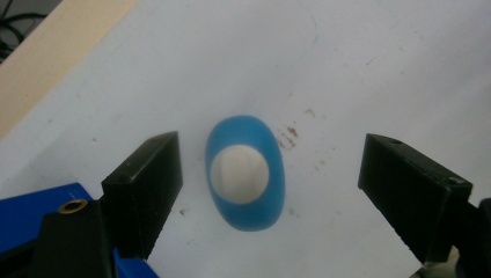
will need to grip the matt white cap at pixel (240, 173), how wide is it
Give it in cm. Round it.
3 cm
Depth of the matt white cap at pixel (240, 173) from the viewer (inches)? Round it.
5 in
